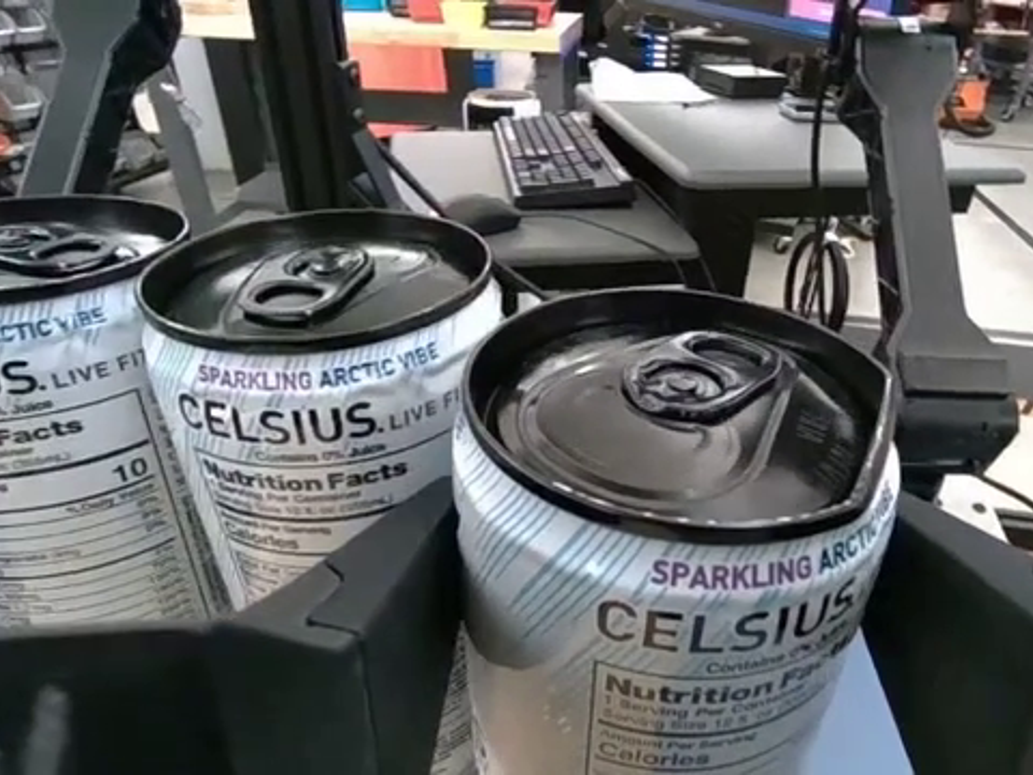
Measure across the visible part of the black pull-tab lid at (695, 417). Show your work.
Physical size ≈ 5.2 cm
Endpoints: (463, 397), (890, 434)
Apparent size = √((890 − 463)² + (434 − 397)²) = 429 px
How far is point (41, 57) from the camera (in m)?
3.02
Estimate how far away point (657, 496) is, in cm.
7.6
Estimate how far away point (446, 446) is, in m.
0.11
